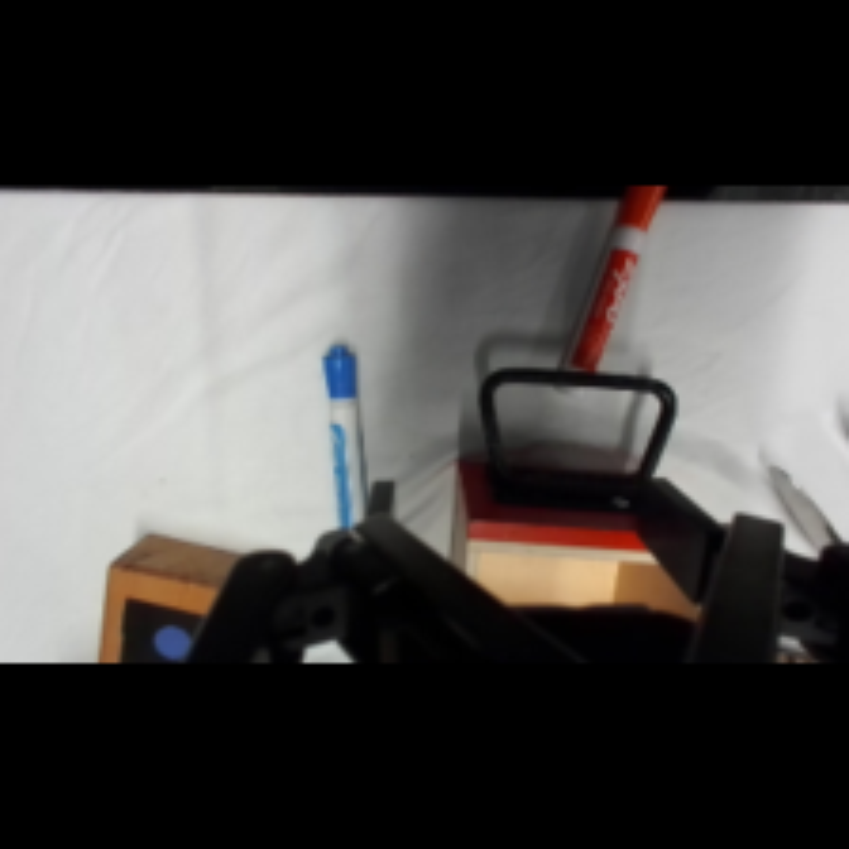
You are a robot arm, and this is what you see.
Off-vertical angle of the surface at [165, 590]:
87 degrees
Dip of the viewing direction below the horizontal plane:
78 degrees
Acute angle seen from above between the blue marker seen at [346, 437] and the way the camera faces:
7 degrees
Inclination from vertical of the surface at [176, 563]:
3 degrees
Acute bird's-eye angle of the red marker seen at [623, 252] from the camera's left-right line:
74 degrees
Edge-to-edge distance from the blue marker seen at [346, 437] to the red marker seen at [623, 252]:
12 centimeters
